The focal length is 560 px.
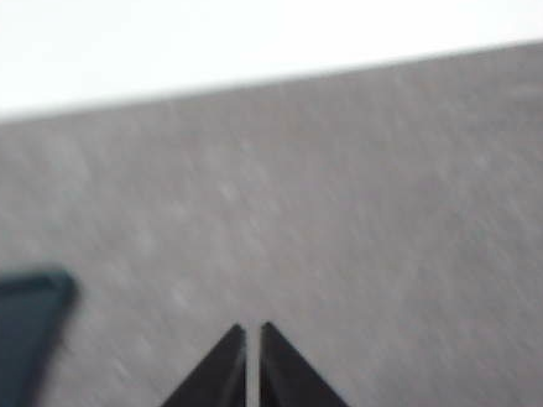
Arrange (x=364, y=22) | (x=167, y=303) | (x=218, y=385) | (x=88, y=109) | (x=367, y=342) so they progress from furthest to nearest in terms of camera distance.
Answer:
(x=88, y=109) > (x=364, y=22) > (x=167, y=303) > (x=367, y=342) > (x=218, y=385)

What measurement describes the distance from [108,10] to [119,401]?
0.484 meters

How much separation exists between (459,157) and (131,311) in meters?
0.297

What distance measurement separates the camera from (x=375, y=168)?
481 mm

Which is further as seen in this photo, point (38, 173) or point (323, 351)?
point (38, 173)

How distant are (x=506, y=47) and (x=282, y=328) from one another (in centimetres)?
52.6

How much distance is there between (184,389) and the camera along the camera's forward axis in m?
0.092

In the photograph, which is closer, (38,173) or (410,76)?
(38,173)

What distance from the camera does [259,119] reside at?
621 mm

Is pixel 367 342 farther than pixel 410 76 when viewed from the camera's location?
No

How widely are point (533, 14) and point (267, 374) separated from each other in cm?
66.7

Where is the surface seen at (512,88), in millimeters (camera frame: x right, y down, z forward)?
(248, -119, 589)

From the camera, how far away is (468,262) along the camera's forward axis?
35.8 cm

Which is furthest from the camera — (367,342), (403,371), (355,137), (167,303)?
(355,137)

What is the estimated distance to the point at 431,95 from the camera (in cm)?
60.7

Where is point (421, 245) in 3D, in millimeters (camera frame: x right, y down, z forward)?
(101, 28, 380)

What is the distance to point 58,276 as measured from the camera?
395 millimetres

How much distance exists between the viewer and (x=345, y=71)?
69.6cm

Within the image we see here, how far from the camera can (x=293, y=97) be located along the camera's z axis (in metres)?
0.665

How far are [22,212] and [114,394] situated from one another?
26.1 centimetres

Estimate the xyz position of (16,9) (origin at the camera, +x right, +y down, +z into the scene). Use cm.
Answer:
(-28.9, -22.1, 62.8)

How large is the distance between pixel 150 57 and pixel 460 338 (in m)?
0.508

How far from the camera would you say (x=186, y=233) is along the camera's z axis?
1.419 feet
